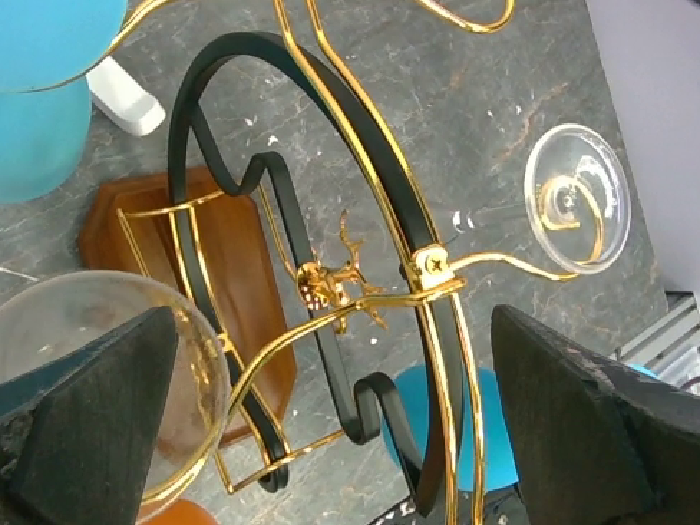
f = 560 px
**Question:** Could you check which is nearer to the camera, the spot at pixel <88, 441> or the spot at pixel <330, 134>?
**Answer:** The spot at pixel <88, 441> is closer.

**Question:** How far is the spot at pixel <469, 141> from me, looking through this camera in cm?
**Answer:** 59.7 centimetres from the camera.

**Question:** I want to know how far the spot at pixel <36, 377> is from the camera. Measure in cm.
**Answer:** The spot at pixel <36, 377> sits about 9.6 centimetres away.

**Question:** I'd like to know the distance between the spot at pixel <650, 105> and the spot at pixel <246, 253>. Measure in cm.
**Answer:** Around 60.1 centimetres, point to point.

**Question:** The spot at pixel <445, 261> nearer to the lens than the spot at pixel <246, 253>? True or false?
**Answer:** True

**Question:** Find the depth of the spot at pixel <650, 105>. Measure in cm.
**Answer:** Approximately 73.9 centimetres.

